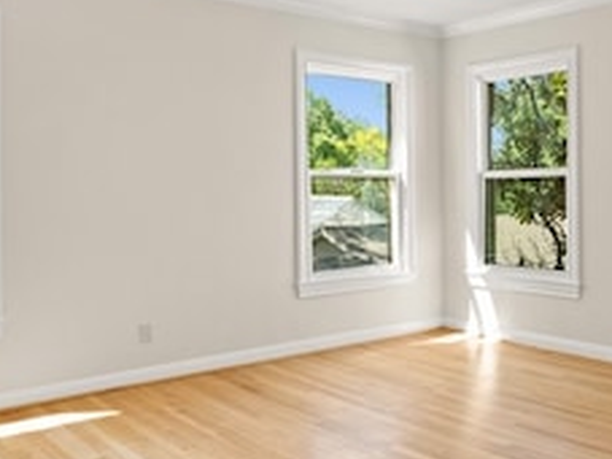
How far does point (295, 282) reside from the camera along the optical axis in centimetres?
587

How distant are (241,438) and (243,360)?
1.64 m

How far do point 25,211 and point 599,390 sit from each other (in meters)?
3.42

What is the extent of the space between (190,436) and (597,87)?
3409 millimetres

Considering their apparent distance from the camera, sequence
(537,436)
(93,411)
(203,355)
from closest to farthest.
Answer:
(537,436) < (93,411) < (203,355)

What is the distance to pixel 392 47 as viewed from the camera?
6.30 meters

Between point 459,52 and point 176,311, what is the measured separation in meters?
2.99

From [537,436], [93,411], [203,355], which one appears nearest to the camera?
[537,436]

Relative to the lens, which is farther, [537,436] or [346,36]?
[346,36]

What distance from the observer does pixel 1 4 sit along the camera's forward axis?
475cm

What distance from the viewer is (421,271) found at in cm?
654

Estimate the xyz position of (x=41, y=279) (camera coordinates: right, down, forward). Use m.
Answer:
(-1.45, 0.28, 4.92)

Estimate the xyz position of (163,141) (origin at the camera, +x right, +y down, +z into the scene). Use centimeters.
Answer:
(-85, -55, 529)

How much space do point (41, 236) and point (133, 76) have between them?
3.59 ft

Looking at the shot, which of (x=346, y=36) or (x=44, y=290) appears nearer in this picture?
(x=44, y=290)

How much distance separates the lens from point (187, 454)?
150 inches

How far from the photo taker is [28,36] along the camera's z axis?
484 centimetres

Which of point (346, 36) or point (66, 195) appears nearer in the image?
point (66, 195)

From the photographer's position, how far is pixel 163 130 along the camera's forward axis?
17.4 ft

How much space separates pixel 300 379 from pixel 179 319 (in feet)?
2.90

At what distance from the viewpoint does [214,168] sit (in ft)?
18.1

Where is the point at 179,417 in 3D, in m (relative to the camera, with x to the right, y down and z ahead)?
(-0.63, 0.98, 4.43)

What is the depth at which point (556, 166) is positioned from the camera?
5.69m
